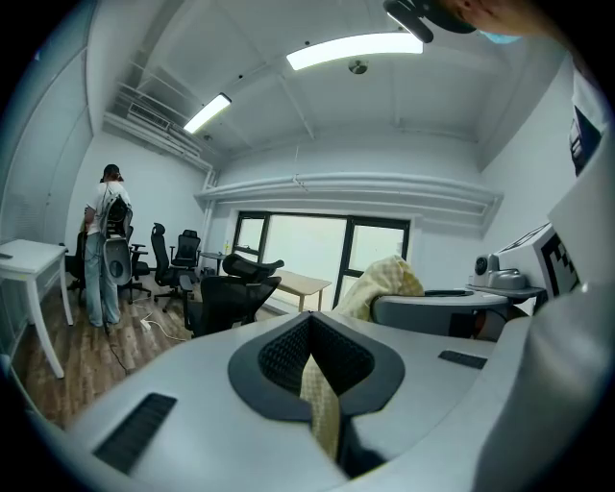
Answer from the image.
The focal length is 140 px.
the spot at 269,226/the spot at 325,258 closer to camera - the spot at 325,258
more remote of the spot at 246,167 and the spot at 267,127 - the spot at 246,167
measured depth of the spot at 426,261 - 1.68 m
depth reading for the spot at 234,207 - 3.24 m
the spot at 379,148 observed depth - 1.96 m
